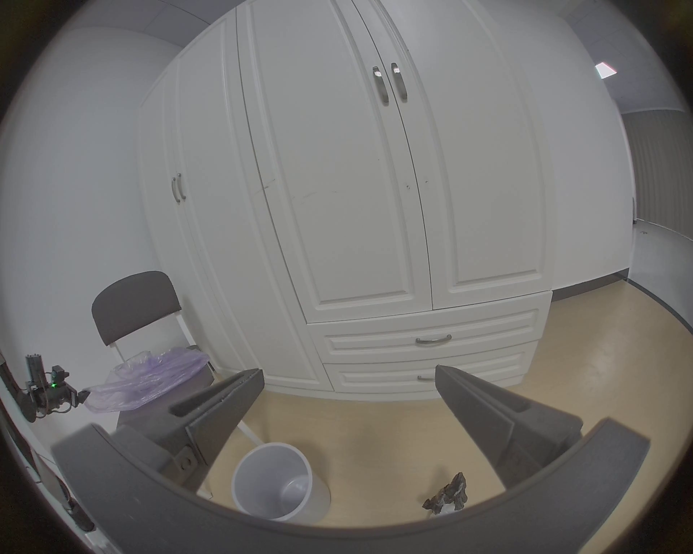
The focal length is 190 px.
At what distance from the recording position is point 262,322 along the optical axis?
2.179ft

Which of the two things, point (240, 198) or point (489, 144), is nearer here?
point (489, 144)

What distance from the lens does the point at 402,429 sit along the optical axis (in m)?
0.57

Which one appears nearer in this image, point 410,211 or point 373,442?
point 410,211

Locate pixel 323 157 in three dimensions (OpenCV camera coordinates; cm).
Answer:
(-5.6, -29.9, 41.4)

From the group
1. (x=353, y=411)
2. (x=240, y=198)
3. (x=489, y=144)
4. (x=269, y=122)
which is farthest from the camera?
(x=353, y=411)

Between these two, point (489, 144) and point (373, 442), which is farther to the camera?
point (373, 442)

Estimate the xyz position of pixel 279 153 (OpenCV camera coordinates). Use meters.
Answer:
(-0.179, -0.335, 0.427)

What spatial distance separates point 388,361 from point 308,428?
0.46 metres

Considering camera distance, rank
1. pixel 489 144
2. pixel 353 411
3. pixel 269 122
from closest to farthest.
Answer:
pixel 489 144
pixel 269 122
pixel 353 411

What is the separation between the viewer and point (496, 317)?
45.4 centimetres

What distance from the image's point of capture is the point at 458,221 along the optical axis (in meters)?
0.40

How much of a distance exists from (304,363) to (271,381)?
0.29 metres

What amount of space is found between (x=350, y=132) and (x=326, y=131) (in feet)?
0.20

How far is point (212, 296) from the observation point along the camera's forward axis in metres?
0.68

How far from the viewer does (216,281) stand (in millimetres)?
647

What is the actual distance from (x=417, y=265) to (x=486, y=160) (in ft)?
1.04

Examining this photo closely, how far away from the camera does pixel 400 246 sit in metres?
0.46

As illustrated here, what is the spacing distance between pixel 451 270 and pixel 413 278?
0.344 feet

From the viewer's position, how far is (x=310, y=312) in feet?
1.94

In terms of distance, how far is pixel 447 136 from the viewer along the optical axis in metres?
0.33

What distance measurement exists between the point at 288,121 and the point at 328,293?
498 mm

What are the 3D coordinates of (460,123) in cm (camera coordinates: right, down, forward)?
(26.7, -35.9, 31.3)
